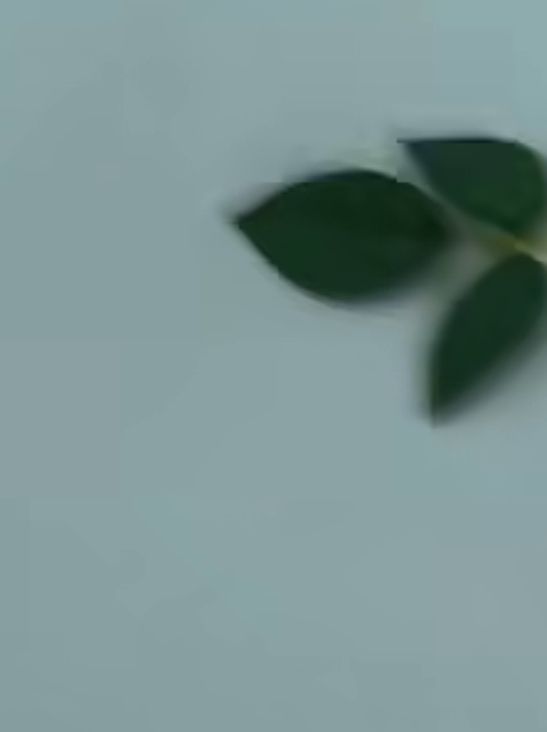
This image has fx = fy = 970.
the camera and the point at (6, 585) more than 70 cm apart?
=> nope
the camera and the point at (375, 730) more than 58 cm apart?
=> nope
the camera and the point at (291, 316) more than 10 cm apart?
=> yep
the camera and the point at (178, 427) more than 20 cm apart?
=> yep
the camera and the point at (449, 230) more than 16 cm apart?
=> yep
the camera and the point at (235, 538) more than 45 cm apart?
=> nope
